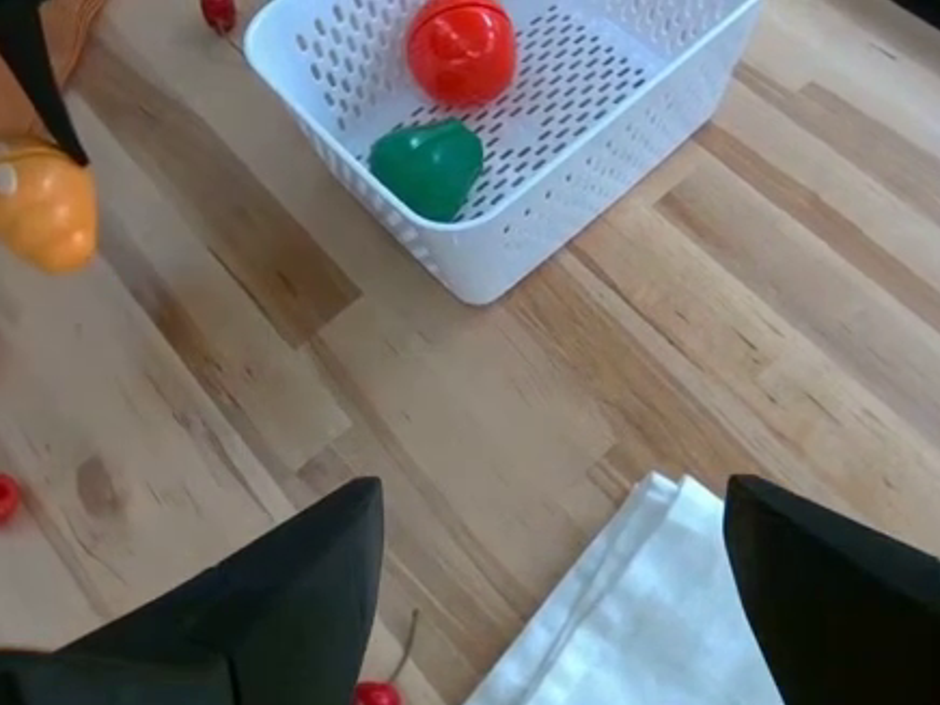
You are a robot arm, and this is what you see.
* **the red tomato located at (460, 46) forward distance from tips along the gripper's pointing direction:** 27.1 cm
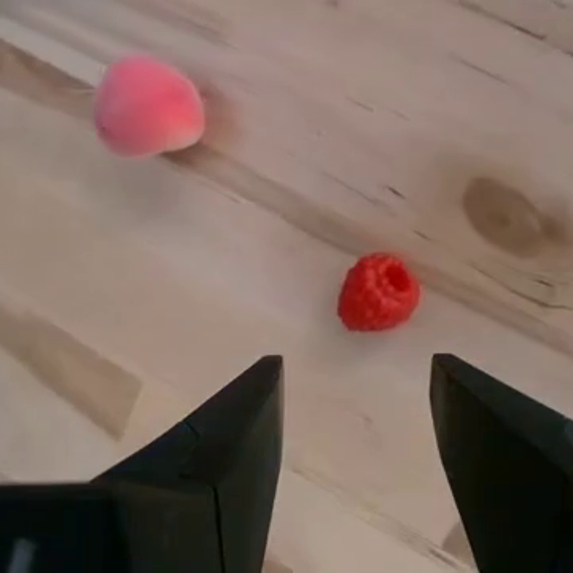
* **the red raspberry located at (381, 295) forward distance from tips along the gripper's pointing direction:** 4.5 cm
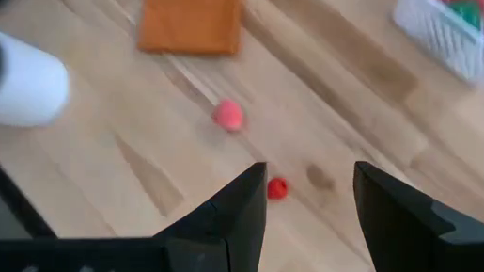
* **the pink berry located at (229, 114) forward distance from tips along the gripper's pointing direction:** 20.5 cm
